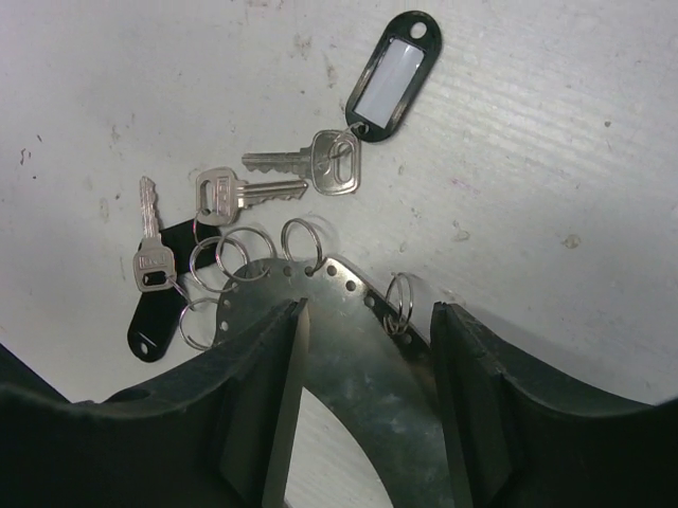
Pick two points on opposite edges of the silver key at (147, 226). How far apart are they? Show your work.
Physical size: about 5.1 cm
Endpoints: (140, 181), (158, 290)
Size in the image = sqrt((158 - 140)^2 + (290 - 181)^2) = 110 px
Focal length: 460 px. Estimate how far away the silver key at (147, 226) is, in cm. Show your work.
Distance = focal length * physical size / size in the image = 460 * 5.1 / 110 = 21.3 cm
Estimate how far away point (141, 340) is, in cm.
22.1
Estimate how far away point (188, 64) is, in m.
0.197
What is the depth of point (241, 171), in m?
0.194
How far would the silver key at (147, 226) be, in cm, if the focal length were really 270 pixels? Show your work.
Distance = focal length * physical size / size in the image = 270 * 5.1 / 110 = 12.5 cm
